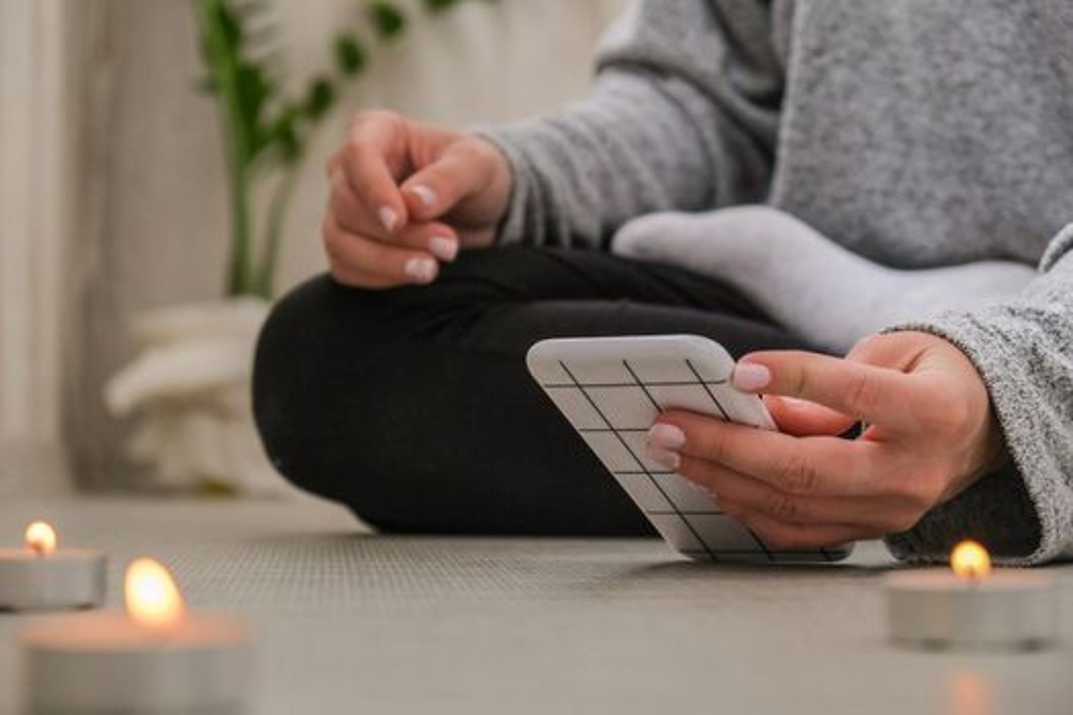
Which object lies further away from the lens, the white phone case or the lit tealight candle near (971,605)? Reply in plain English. I think the white phone case.
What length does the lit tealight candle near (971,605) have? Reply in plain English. around 4.1 cm
